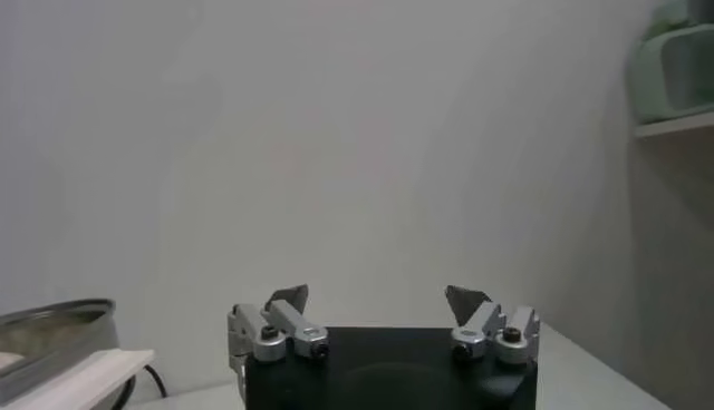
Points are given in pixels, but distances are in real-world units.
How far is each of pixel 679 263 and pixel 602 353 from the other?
201mm

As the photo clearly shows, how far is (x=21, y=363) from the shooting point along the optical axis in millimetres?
219

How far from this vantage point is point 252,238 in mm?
585

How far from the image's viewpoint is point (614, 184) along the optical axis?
60.6 centimetres

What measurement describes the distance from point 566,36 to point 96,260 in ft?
2.746

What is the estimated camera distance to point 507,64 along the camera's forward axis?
1.910ft

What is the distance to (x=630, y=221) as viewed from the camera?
24.11 inches

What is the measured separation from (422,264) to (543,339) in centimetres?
20.5

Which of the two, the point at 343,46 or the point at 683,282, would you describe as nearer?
the point at 343,46

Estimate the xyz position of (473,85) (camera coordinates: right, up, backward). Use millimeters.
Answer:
(177, 195, -580)

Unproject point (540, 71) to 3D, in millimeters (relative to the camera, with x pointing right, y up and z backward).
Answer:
(286, 219, -586)

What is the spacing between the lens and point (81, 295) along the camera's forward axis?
1.953ft

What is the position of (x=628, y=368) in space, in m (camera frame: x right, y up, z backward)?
(0.464, -0.275, -0.636)

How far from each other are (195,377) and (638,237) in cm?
76.7

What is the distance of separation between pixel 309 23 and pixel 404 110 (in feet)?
0.650

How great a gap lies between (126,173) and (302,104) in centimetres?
30.5

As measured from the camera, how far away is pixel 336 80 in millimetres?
570

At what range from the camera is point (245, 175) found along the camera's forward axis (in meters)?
0.580

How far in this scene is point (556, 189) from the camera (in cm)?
60.0

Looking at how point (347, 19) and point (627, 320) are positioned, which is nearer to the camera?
point (347, 19)
